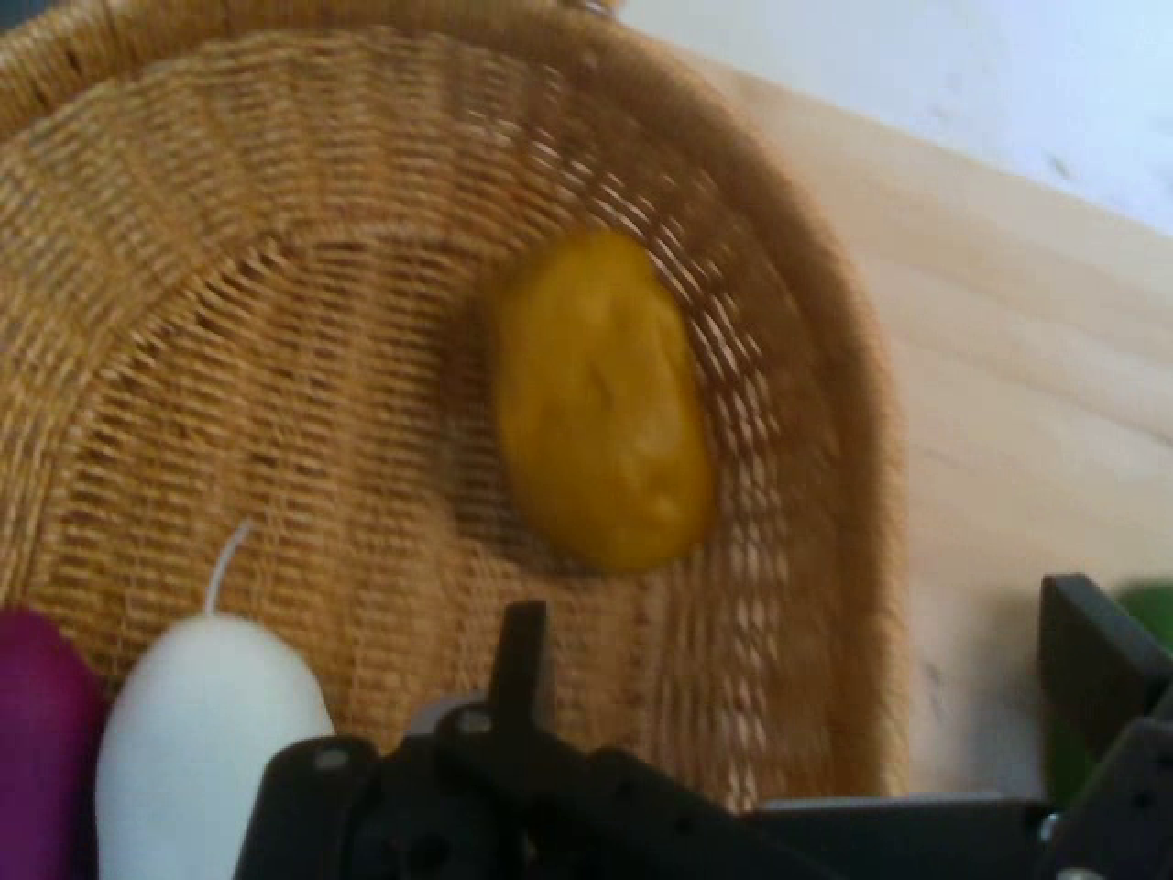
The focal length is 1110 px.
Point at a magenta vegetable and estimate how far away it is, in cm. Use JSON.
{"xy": [37, 736], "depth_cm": 24.8}
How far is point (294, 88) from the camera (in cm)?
31.7
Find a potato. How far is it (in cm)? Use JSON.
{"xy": [603, 393], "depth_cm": 27.6}
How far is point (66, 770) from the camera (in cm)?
25.0
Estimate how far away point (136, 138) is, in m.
0.309
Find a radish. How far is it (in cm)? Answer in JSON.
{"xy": [204, 736], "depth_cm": 24.7}
